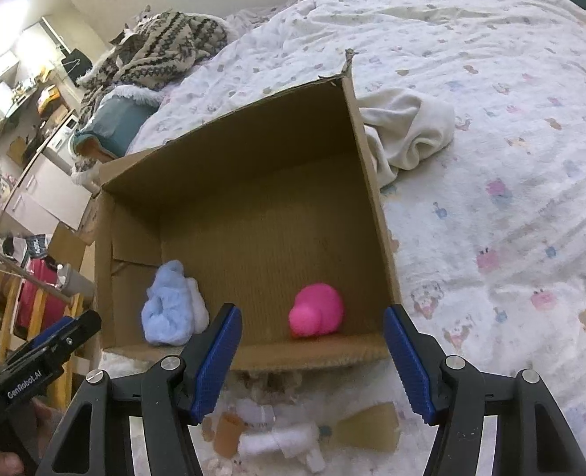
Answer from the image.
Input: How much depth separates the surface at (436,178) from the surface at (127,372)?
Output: 44 mm
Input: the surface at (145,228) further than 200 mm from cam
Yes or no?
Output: yes
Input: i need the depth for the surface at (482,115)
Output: 250 mm
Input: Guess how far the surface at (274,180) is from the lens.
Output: 286 mm
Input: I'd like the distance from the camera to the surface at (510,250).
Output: 187 mm
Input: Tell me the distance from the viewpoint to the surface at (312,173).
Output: 270 mm
